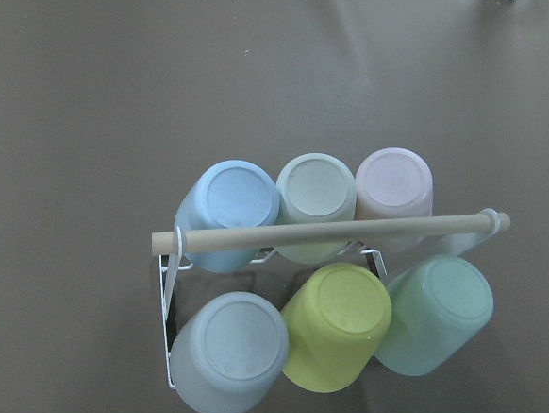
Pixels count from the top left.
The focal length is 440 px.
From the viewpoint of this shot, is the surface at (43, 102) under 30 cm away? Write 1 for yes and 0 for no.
0
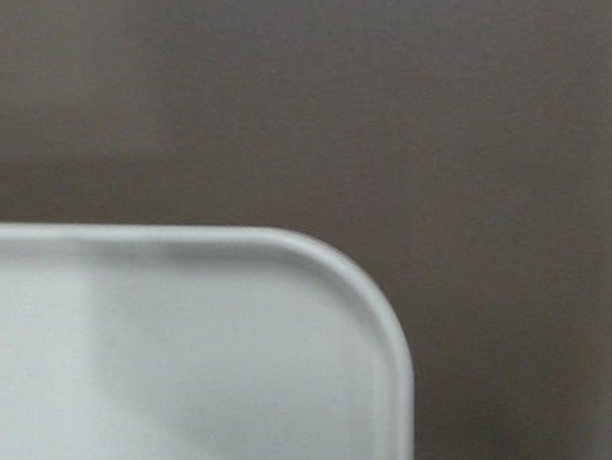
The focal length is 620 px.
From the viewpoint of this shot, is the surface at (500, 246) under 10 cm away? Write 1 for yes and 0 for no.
0
